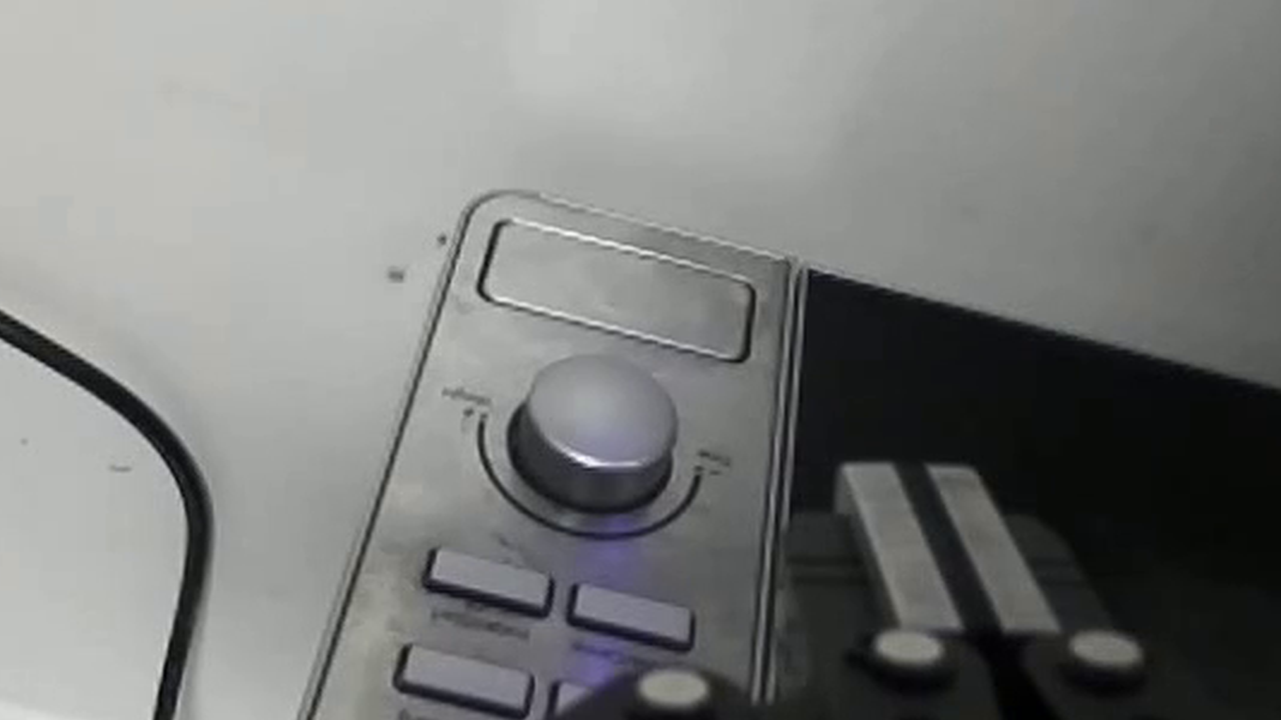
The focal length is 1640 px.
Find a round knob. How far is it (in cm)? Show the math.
Location: (586, 430)
Edges: (509, 433), (675, 433)
Span in pixels = 675 - 509 = 166 px
Physical span: about 3.2 cm
Depth = focal length * physical span / span in pixels = 1640 * 3.2 / 166 = 31.6 cm
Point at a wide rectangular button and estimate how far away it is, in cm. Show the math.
Location: (608, 610)
Edges: (572, 603), (692, 630)
Span in pixels = sqrt((692 - 572)^2 + (630 - 603)^2) = 123 px
Physical span: about 2.2 cm
Depth = focal length * physical span / span in pixels = 1640 * 2.2 / 123 = 29.3 cm
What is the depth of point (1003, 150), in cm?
36.6
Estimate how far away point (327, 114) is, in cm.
38.5
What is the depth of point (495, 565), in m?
0.301
